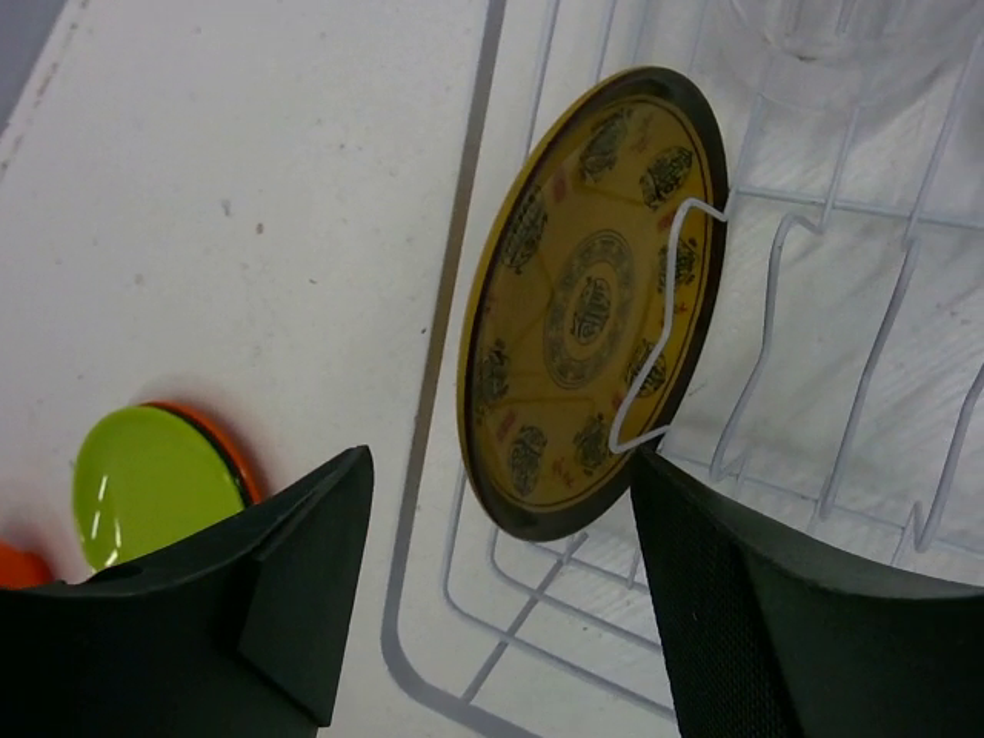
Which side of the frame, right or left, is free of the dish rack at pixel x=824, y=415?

left

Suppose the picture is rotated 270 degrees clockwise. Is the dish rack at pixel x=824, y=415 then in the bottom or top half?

top

